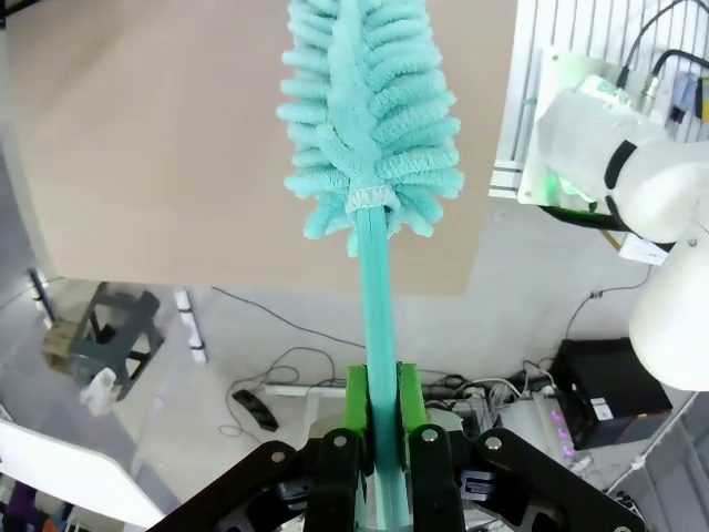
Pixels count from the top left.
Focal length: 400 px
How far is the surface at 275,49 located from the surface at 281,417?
203.8 centimetres.
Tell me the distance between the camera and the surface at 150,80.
35.0 centimetres.
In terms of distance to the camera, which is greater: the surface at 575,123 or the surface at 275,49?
The surface at 575,123.
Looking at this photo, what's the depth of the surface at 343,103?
12.4 centimetres.
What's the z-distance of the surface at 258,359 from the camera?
183.0 centimetres.
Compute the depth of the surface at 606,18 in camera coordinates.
40.4 centimetres.
